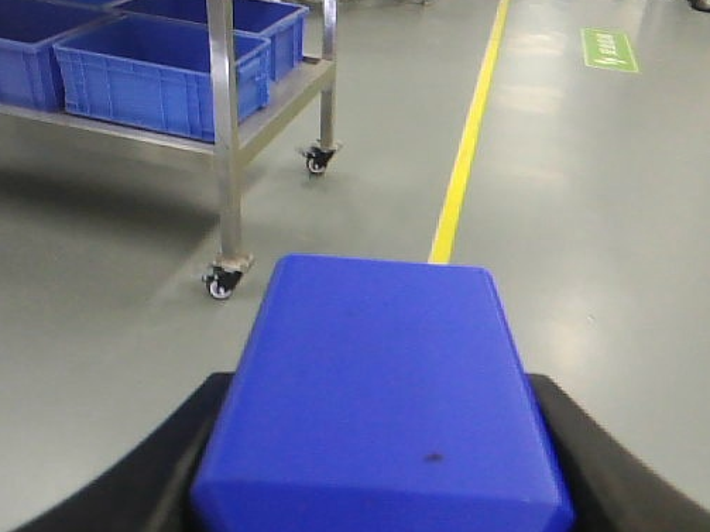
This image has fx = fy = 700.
Query: How far away from the viewer does point <609, 467> sit? Give it in centimeters. Tell me briefly.
Result: The z-distance from the camera to point <609, 467> is 9 cm.
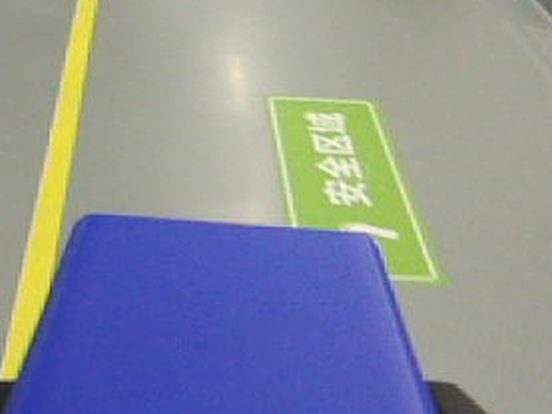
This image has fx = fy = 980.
Query: How far away from the viewer does point <321, 30> sit? Give it in centimeters. Tell me briefly.
Result: The z-distance from the camera to point <321, 30> is 287 cm.
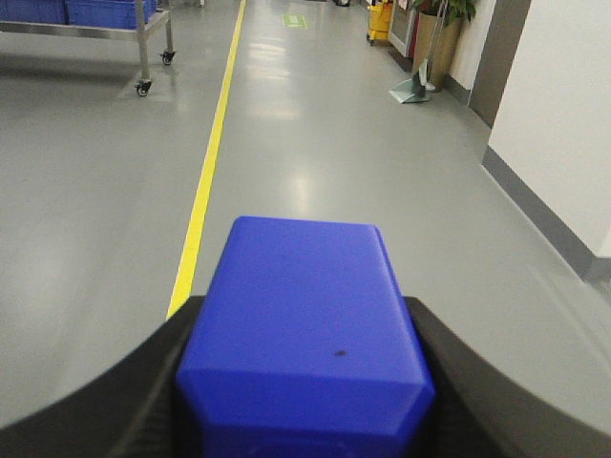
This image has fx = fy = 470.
Query: How far away from the viewer does point <541, 327> sit? Give it in centimeters. Tell me briefly.
Result: The z-distance from the camera to point <541, 327> is 155 cm.
